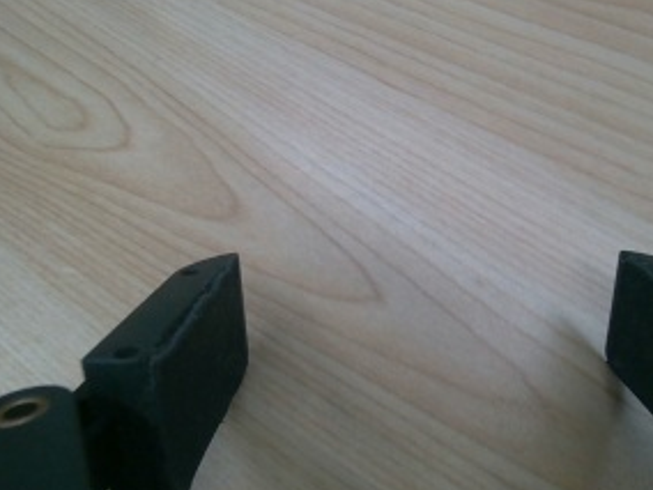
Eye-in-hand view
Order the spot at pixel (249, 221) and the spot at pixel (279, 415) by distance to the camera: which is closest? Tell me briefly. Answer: The spot at pixel (279, 415), it seems.
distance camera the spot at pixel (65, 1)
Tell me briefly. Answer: 6.5 inches, roughly.
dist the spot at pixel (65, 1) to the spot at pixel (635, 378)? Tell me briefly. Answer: Roughly 7.3 inches in a straight line.
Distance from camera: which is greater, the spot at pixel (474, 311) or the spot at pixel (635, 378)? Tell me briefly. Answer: The more distant is the spot at pixel (474, 311).
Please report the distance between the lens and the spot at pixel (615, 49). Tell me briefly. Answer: Close to 5.5 inches.
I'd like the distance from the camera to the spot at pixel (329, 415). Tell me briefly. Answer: I'd say 3.9 inches.
